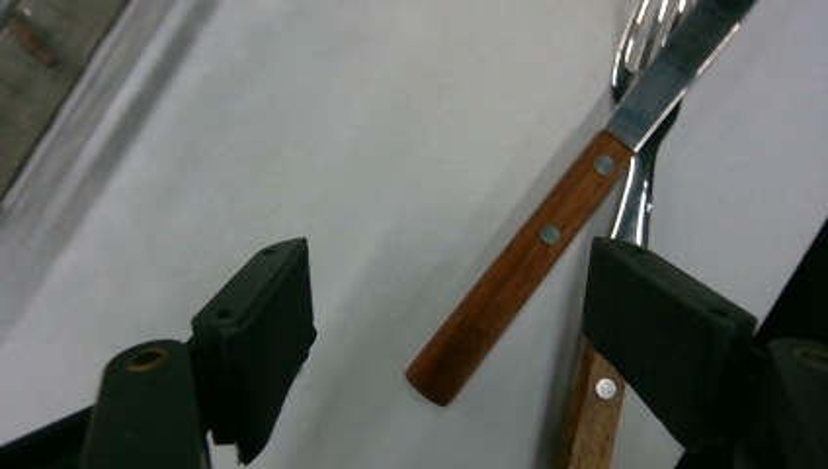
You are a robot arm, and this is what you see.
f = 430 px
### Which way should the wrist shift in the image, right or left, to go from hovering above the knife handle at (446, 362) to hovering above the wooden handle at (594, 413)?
right

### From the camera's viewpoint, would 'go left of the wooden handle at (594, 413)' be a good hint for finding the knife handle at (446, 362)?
yes

